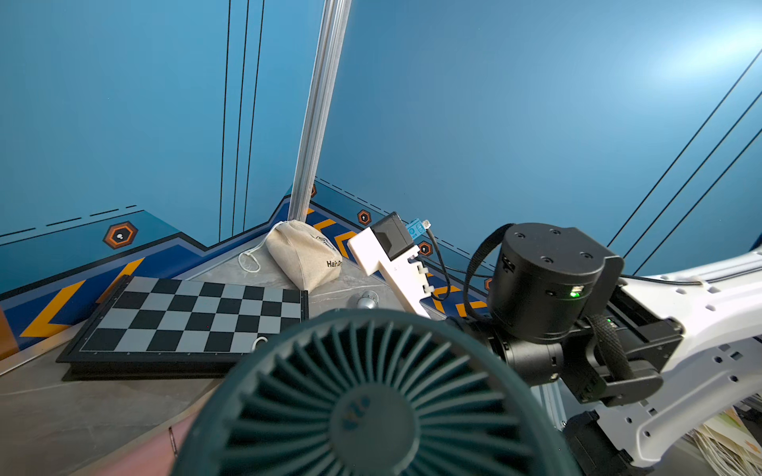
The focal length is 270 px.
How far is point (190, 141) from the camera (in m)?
0.47
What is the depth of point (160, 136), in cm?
42.9
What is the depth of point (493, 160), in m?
0.62
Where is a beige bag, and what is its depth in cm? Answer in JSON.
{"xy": [305, 255], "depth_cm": 62.4}
